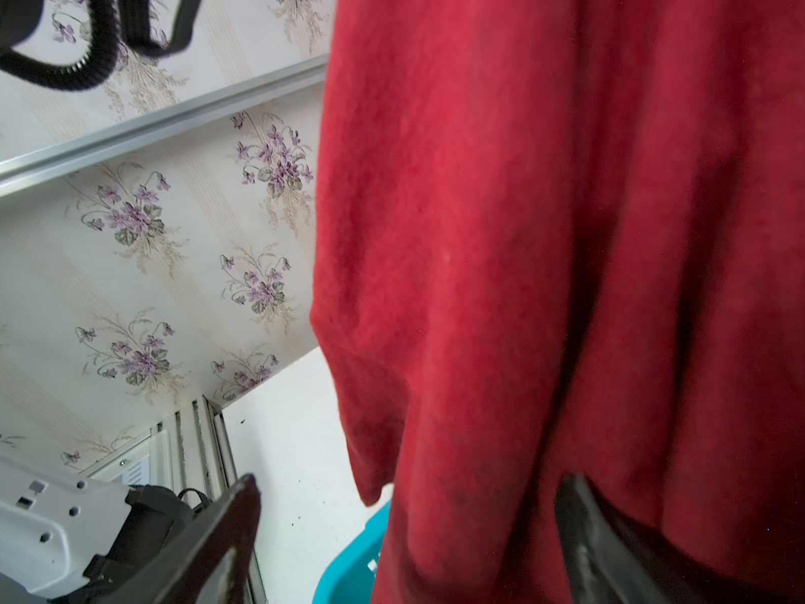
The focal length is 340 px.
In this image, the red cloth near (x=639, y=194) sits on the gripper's right.
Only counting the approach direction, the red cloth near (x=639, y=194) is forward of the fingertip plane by 0.5 cm.
